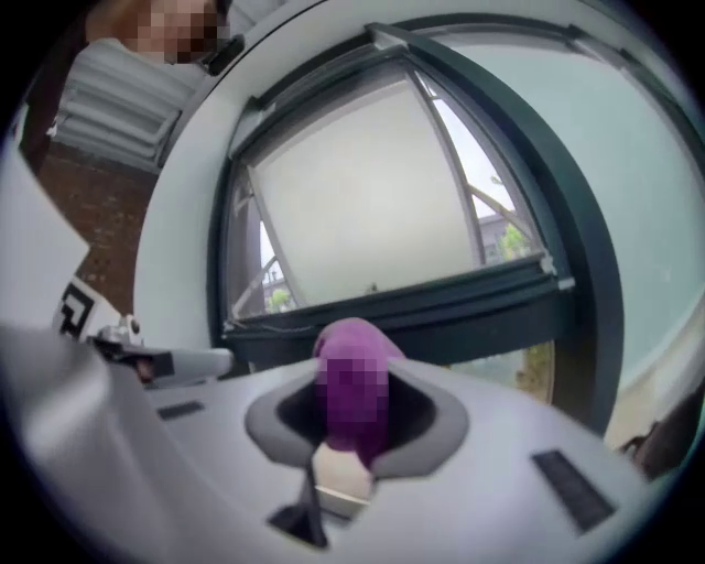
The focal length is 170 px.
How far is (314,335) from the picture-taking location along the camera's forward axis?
0.947 feet

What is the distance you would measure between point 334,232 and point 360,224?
11.0 centimetres

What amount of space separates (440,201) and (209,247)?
0.819 metres

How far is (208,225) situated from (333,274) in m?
0.544

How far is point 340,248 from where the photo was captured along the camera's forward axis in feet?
2.053

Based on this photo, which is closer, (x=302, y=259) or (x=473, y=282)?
(x=473, y=282)

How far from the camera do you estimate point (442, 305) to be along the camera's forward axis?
8.28 inches

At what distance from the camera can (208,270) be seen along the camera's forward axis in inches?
18.77

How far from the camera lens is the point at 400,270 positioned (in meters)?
0.569

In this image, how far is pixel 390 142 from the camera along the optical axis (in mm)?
469

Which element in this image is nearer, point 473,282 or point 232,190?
point 473,282

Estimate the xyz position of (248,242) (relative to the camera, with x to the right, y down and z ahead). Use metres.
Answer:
(-0.443, -0.149, 0.610)

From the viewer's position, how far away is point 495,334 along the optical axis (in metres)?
0.189

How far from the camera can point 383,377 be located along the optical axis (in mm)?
74

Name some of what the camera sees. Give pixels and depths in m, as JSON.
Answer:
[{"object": "cloth", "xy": [356, 386], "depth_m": 0.069}]

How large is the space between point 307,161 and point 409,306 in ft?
2.243

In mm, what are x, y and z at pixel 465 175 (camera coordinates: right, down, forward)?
(331, -311, 399)

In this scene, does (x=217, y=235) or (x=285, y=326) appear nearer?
(x=285, y=326)
